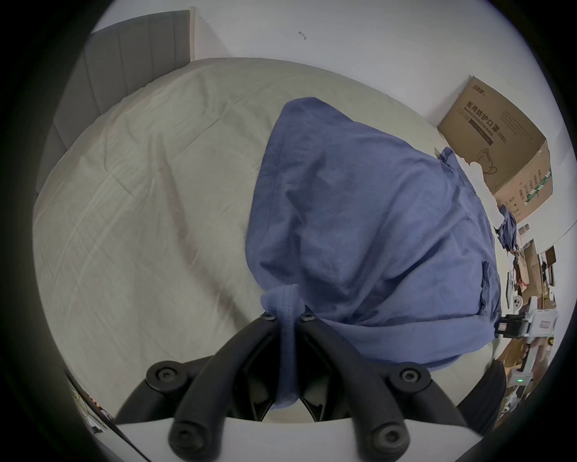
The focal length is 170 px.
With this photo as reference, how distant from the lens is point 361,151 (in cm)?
23.6

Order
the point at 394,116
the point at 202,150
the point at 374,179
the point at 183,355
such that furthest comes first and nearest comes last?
1. the point at 394,116
2. the point at 374,179
3. the point at 202,150
4. the point at 183,355

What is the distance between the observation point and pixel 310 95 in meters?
0.321

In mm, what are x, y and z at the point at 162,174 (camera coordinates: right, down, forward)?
(-146, -67, 156)

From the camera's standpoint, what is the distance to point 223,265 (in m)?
0.130

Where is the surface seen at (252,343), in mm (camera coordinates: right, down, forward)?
(-16, 50, 64)

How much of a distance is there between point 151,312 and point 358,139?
35.3cm

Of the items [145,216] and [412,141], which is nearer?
[145,216]

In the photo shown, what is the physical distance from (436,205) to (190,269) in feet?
1.179

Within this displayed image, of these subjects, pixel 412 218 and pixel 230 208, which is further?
pixel 412 218

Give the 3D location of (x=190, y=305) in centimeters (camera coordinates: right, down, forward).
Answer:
(-7.7, 5.7, 11.1)

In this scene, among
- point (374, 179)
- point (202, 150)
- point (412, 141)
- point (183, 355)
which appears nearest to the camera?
point (183, 355)

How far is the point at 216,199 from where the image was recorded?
15.4cm

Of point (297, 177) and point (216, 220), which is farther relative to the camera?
point (297, 177)

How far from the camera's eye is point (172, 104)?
0.233m

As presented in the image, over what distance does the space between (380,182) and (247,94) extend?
0.311 meters

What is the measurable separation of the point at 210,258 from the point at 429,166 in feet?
1.401

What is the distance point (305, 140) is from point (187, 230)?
192 millimetres

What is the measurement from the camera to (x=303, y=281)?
5.41 inches

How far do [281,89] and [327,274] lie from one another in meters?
0.416

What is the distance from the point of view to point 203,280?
0.398ft

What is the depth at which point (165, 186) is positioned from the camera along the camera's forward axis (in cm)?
15.0

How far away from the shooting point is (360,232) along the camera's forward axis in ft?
0.553
